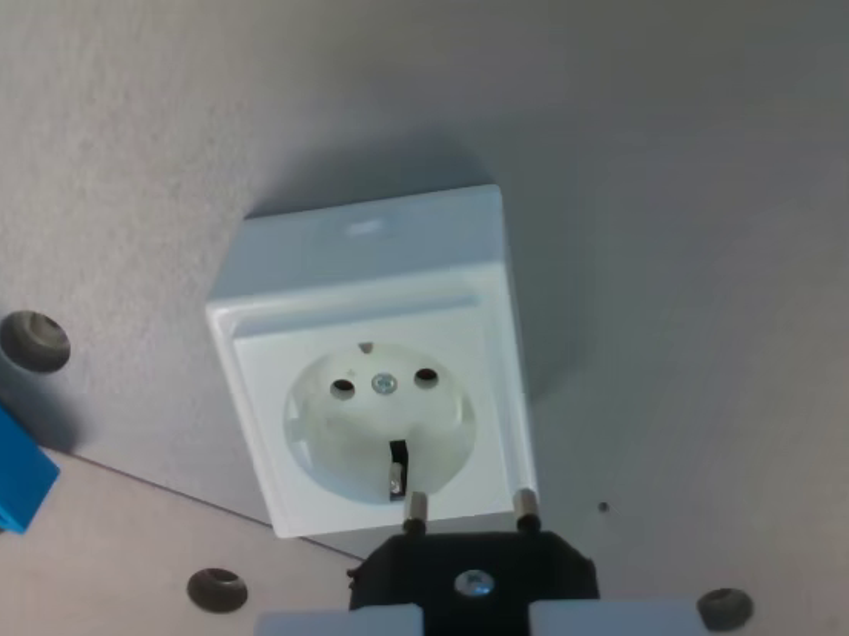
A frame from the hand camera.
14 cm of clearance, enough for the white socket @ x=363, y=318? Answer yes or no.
Yes.
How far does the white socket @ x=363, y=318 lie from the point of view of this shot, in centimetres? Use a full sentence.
The white socket @ x=363, y=318 has a depth from the camera of 19 cm.
